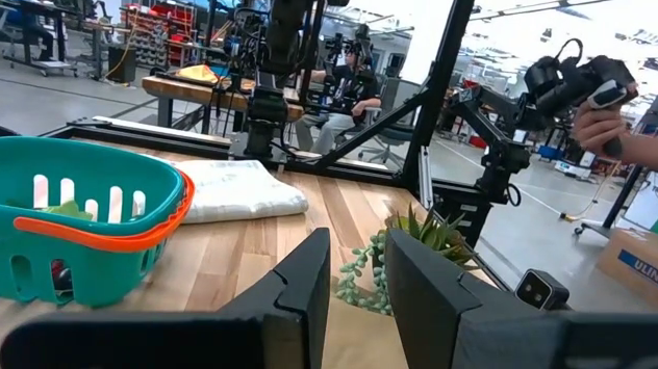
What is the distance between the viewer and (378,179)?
0.81 metres

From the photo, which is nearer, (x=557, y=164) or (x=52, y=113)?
(x=52, y=113)

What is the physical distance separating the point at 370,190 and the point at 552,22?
5273mm

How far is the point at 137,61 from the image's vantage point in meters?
4.96

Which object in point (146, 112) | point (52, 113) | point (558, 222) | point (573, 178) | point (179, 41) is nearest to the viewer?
point (52, 113)

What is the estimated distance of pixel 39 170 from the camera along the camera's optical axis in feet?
1.22

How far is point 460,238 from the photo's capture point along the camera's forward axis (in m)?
0.36

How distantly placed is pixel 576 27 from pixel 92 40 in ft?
22.39

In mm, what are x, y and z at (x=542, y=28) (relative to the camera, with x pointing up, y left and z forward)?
(2148, -2940, 4576)

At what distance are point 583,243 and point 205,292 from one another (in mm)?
4017

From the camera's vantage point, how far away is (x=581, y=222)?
11.785 feet

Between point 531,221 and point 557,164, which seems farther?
point 557,164

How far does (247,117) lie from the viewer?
0.73 metres

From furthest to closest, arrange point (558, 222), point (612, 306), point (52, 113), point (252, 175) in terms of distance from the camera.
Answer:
point (558, 222) → point (52, 113) → point (612, 306) → point (252, 175)

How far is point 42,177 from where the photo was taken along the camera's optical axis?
1.225 ft

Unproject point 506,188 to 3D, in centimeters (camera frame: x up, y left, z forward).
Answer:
(-1.1, -48.2, 90.7)

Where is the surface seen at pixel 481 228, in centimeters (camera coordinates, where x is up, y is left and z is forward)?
(-11.5, -40.1, 87.9)

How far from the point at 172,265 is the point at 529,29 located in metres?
5.63

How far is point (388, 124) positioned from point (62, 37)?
19.821 feet

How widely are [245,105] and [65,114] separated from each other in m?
2.79

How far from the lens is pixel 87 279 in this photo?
272 mm

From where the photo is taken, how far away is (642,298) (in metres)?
2.55

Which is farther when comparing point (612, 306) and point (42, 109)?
point (42, 109)
